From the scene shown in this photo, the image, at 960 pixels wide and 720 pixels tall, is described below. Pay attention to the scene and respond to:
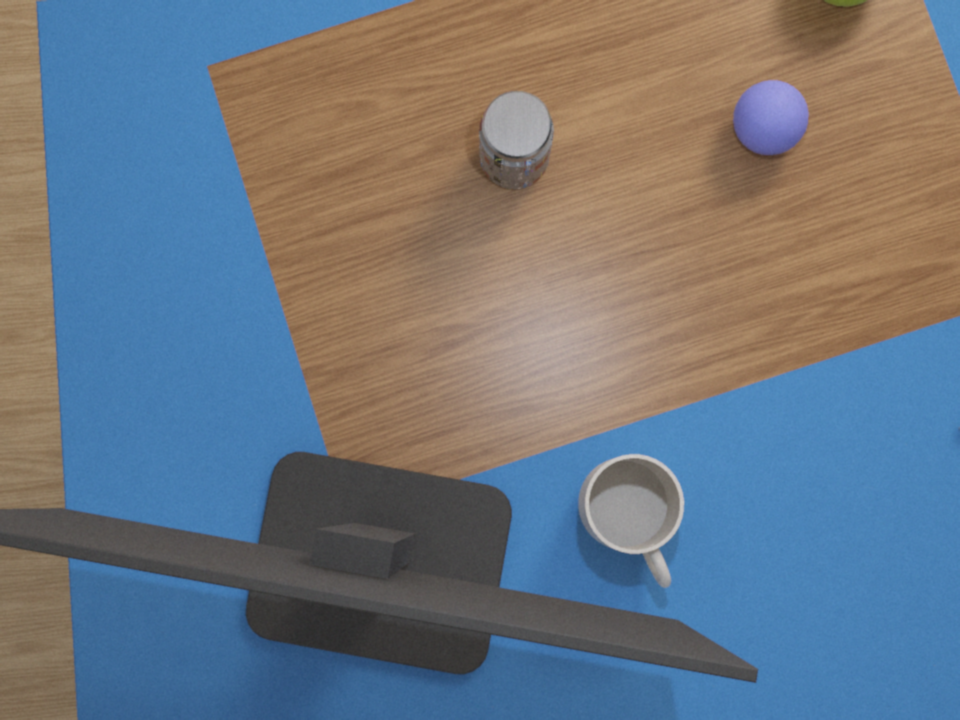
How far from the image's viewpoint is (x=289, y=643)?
3.812 ft

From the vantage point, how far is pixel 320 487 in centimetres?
117.5

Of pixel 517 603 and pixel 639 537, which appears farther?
pixel 639 537

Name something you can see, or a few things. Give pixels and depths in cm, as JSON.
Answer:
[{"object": "jar", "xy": [515, 139], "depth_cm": 111.0}, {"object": "mug", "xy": [633, 508], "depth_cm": 117.8}]

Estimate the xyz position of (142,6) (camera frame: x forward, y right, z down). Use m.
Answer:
(1.235, -0.319, -0.334)

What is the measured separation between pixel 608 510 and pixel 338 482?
244 millimetres

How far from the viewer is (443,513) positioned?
1172 mm

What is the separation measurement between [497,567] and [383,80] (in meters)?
0.464

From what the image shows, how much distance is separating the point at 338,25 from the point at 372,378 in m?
0.336

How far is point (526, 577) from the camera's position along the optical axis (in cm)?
117.5

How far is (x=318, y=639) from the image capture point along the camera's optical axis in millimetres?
1161

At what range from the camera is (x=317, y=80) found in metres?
1.226

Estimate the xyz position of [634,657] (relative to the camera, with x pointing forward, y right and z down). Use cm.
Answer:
(73.8, 8.7, 16.8)

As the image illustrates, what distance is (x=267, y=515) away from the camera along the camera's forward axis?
1173 millimetres

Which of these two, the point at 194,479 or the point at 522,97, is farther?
the point at 194,479

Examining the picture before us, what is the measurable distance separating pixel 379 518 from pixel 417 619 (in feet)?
1.424

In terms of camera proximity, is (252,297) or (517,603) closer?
(517,603)

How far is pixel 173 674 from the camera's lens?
116.8cm
